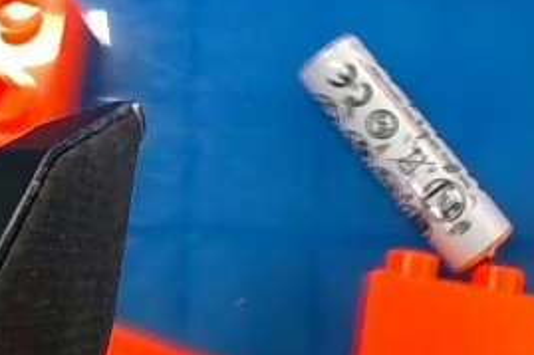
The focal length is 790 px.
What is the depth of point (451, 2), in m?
0.17
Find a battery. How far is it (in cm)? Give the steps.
Pixel: (403, 149)
Edges: (320, 51), (489, 257)
Size in the image = √((489 - 320)² + (257 - 51)²) = 266 px
Actual size ≈ 5.0 cm
Depth = focal length · actual size / size in the image = 790 · 5.0 / 266 = 14.8 cm
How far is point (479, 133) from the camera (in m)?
0.16
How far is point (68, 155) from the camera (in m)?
0.08
